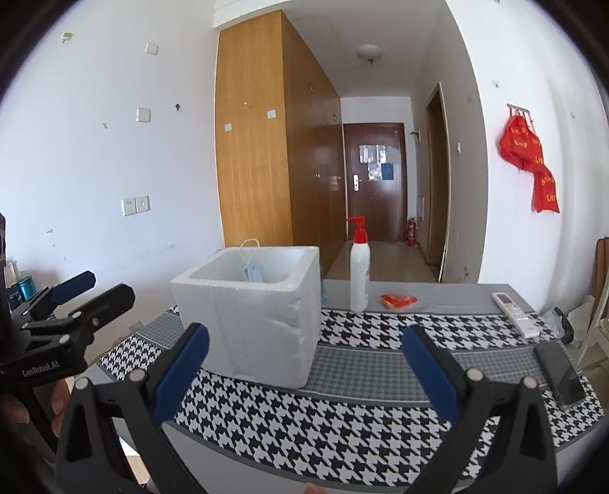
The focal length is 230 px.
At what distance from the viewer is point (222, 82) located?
4.425 feet

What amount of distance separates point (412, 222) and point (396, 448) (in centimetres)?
372.5

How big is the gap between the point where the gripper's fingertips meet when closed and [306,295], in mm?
159

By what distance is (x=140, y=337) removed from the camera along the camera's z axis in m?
0.40

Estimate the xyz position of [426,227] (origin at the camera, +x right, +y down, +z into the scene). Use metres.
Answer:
(1.587, -0.409, 2.732)

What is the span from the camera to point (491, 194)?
99.8 cm

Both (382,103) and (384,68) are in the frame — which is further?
(382,103)

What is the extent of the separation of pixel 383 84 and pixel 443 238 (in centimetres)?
239.0

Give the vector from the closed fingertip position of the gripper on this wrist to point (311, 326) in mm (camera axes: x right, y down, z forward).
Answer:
(8, 62, 199)

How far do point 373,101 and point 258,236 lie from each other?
3227 millimetres

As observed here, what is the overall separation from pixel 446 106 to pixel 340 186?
206.0 cm

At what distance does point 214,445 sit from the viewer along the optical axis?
195 millimetres

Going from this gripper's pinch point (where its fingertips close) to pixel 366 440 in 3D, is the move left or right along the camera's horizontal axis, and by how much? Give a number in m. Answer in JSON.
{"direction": "right", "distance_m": 0.070}

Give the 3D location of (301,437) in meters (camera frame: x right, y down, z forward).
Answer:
(-0.005, 0.210, 0.215)

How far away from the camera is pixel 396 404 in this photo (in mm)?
246

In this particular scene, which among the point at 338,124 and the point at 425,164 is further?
the point at 338,124

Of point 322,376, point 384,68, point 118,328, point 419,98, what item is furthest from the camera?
point 419,98

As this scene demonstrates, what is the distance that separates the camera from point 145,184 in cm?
102.5

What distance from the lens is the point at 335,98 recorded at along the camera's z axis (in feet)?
9.59

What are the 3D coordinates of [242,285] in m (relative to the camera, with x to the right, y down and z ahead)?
(-0.071, 0.030, 0.257)

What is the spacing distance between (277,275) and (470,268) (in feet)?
4.93

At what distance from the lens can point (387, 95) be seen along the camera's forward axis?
3010 mm

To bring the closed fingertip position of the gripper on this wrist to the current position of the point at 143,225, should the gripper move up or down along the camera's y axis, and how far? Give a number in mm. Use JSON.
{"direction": "up", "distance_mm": 221}

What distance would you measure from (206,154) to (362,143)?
2.84 meters

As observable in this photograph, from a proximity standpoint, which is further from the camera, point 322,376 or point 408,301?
point 408,301

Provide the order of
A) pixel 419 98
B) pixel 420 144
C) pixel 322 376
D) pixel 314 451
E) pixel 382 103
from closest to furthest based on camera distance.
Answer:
pixel 314 451 < pixel 322 376 < pixel 419 98 < pixel 420 144 < pixel 382 103

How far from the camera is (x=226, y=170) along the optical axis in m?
1.58
